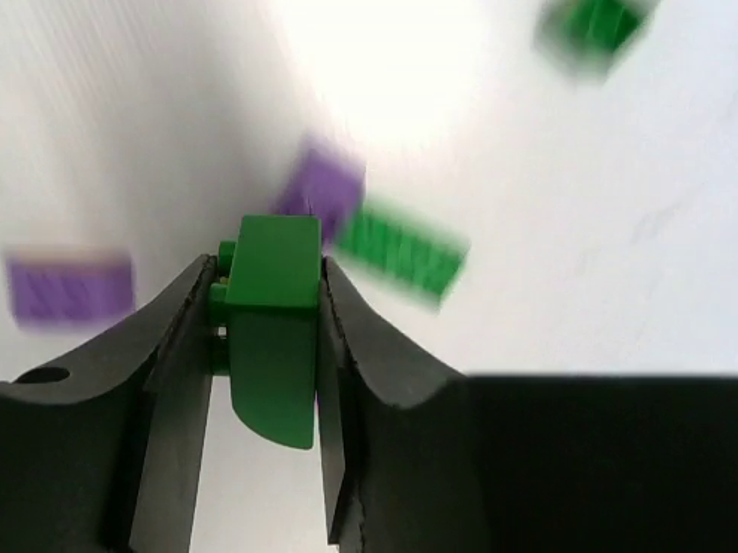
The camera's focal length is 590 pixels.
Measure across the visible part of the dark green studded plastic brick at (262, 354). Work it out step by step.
Actual span ≈ 5.4 cm
Endpoints: (259, 434), (269, 216)
Span in the image = √((269 - 259)² + (434 - 216)²) = 218 px
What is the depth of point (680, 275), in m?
0.303
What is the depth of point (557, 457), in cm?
3.1
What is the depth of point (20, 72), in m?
0.271
